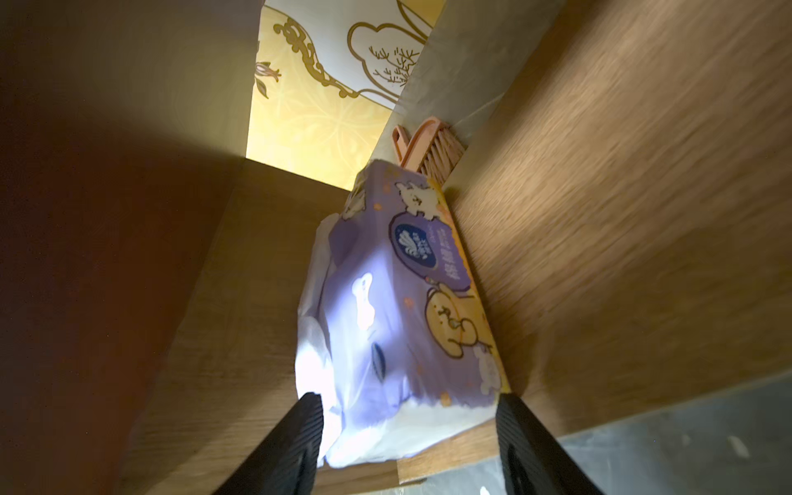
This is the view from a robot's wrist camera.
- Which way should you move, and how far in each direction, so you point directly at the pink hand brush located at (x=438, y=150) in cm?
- right 2.7 centimeters / up 5.2 centimeters
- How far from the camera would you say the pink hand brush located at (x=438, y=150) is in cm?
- 23.8 centimeters
